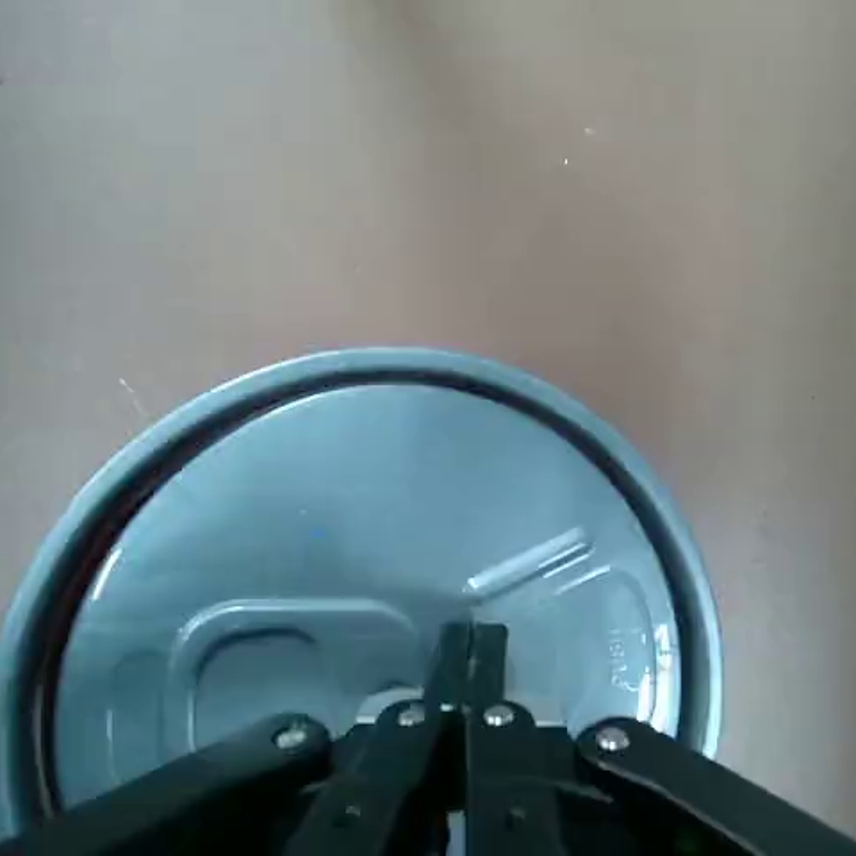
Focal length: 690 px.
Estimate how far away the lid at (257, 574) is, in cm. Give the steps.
Physical size ≈ 14.9 cm
Endpoints: (20, 595), (685, 537)
Size in the image = sqrt((685 - 20)^2 + (595 - 537)^2) = 668 px
Depth = focal length * physical size / size in the image = 690 * 14.9 / 668 = 15.4 cm
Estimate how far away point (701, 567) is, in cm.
17.9
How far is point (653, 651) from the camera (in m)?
0.18
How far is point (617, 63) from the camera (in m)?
0.42
